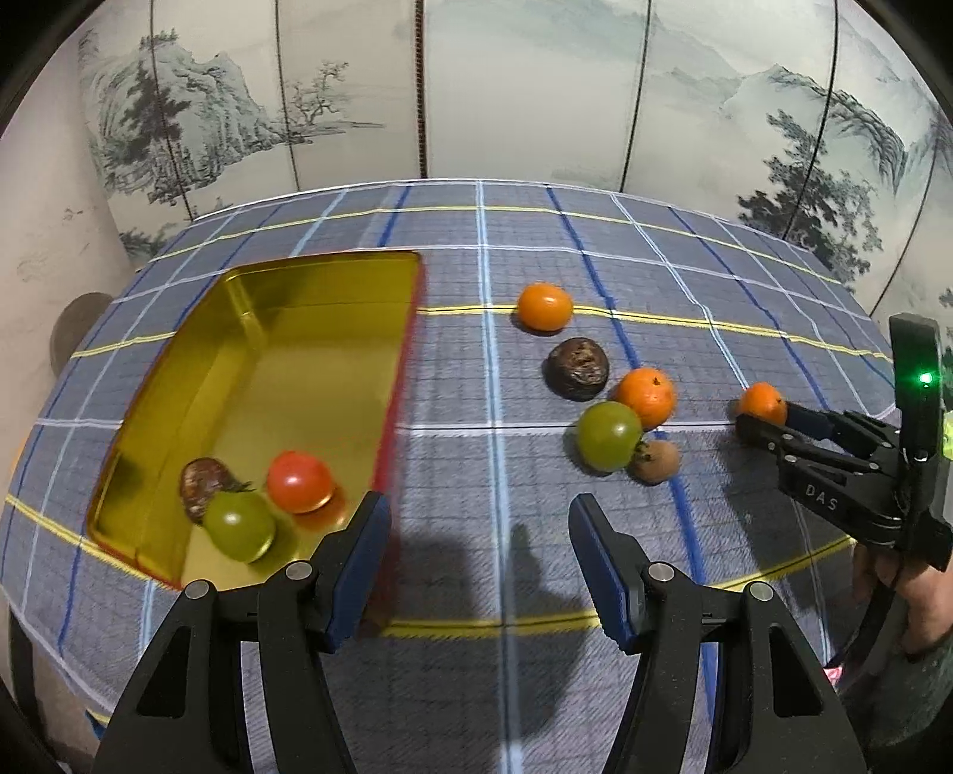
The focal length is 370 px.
Operator: Which half of the photo could you skip when looking for the red tomato at x=299, y=484, left or right?
Robot: Right
Operator: To close the gap between the green fruit at x=607, y=428 and the red tomato at x=299, y=484 by moving only the red tomato at x=299, y=484, which way should the arm slide it in the image, right or left?
Robot: Right
